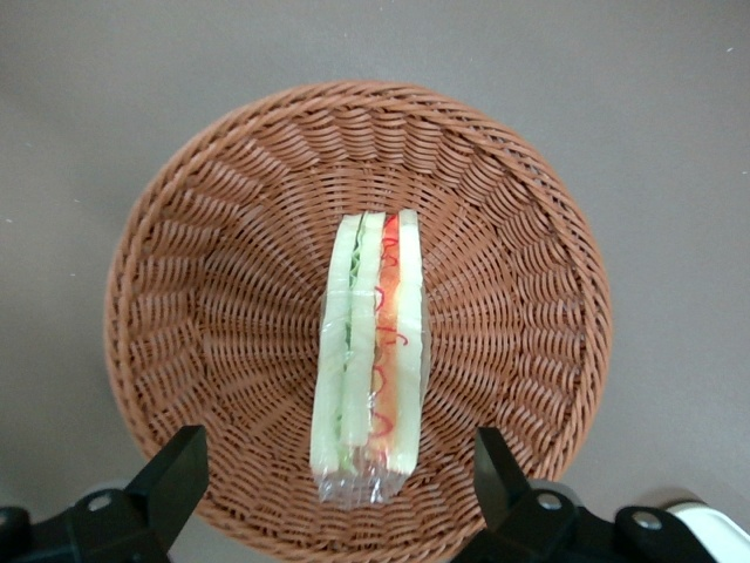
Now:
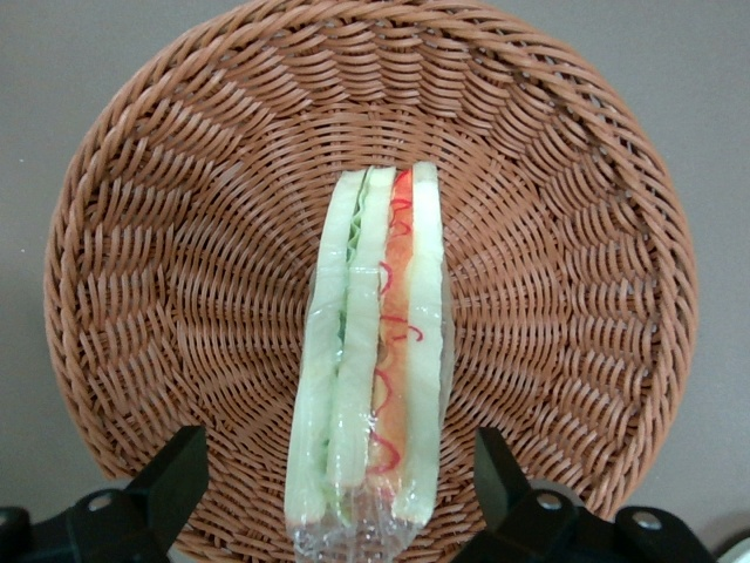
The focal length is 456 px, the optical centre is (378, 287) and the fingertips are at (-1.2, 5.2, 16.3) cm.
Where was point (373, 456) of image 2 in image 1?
[374, 425]
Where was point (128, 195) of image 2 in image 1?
[174, 232]
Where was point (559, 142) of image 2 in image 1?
[509, 196]
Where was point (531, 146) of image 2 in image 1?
[489, 197]
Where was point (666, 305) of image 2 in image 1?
[588, 319]
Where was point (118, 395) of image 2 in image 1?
[158, 394]
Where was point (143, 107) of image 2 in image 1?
[193, 167]
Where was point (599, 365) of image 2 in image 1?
[544, 367]
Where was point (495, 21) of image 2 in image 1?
[460, 112]
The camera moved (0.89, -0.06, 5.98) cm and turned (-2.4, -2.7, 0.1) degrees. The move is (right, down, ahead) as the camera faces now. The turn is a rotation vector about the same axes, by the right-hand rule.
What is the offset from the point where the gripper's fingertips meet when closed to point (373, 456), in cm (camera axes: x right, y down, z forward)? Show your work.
In image 1: (374, 425)
Lens distortion: small
Corrected for the turn = (374, 425) rotated by (2.4, 2.7, -0.1) degrees = (396, 404)
Disparity in y = 404 - 456 = -52 px
Pixels from centre = 404 - 287 = 117 px
Depth = (focal length × move down - pixels from centre × move ahead) / disparity = (456 × (-0.06) - 117 × 5.98) / (-52) = (-27.36 - 699.66) / (-52) = -727.02 / (-52) = 14.0 cm
Right of the camera = (x - centre x) × depth / focal length = (373 - 378) × 14.0 / 456 = -0.2 cm
Down from the camera = (y - centre y) × depth / focal length = (456 - 287) × 14.0 / 456 = 5.2 cm
From the fingertips = (right, down, depth) - fingertips = (-0.2, 5.2, 14.0) - (-1.2, 5.2, 16.3) = (1.0, 0.0, -2.3) cm
Between the fingers? yes
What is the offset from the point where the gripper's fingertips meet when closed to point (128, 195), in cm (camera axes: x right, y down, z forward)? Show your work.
In image 1: (174, 232)
Lens distortion: small
Corrected for the turn = (174, 232) rotated by (2.4, 2.7, -0.1) degrees = (198, 214)
Disparity in x = 198 - 128 = 70 px
Pixels from centre = 198 - 378 = -180 px
Depth = (focal length × move right - pixels from centre × move ahead) / disparity = (456 × 0.89 - (-180) × 5.98) / 70 = (405.84 - (-1076.4)) / 70 = 1482.24 / 70 = 21.2 cm
Right of the camera ≈ -11.7 cm
Down from the camera ≈ -4.4 cm
From the fingertips = (right, down, depth) - fingertips = (-11.7, -4.4, 21.2) - (-1.2, 5.2, 16.3) = (-10.5, -9.6, 4.9) cm
Between the fingers? no
